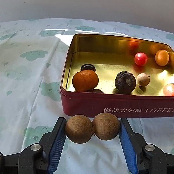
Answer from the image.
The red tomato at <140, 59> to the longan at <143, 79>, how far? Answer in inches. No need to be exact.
approximately 3 inches
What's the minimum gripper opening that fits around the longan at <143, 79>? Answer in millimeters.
approximately 26 millimeters
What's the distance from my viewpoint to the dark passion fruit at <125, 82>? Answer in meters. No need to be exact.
approximately 0.22 meters
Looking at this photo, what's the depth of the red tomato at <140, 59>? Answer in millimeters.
approximately 285 millimeters
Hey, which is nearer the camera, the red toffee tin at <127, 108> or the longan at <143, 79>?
the red toffee tin
